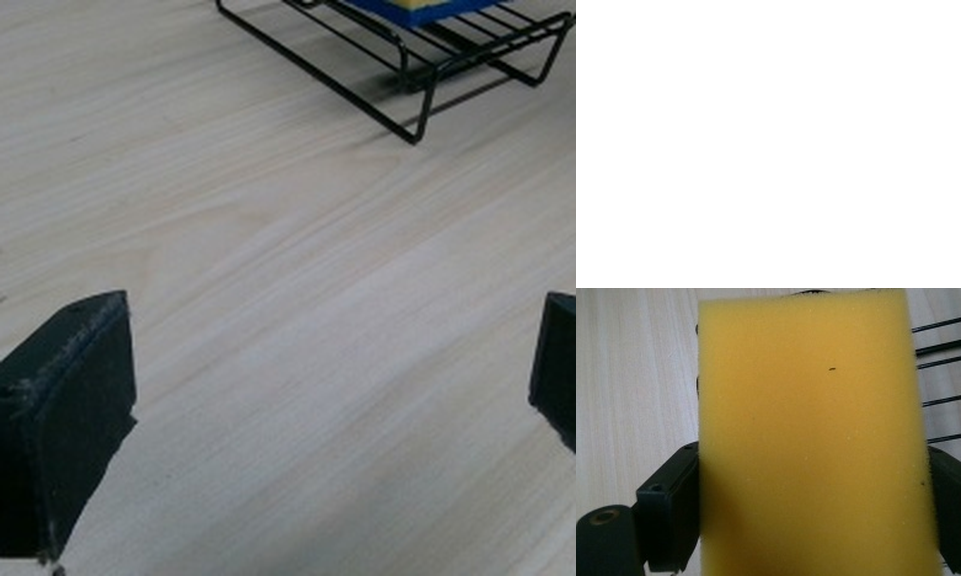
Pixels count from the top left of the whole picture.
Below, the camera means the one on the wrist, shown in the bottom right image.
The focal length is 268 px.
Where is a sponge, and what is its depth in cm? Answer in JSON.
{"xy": [810, 441], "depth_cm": 7.5}
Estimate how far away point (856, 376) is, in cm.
7.6
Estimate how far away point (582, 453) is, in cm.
19.1
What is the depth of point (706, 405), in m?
0.078
